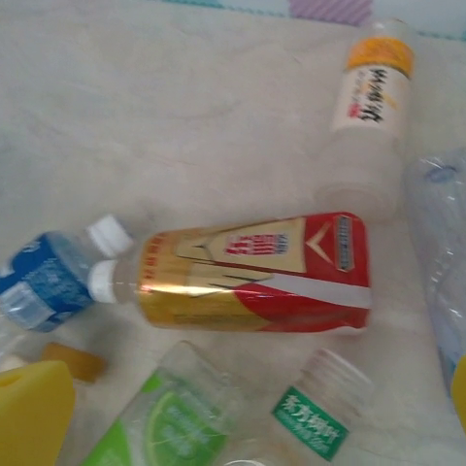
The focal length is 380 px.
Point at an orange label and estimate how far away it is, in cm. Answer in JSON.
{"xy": [377, 50], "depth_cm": 27.6}
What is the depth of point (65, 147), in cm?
37.7
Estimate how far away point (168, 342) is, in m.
0.275
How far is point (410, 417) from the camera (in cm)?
22.8
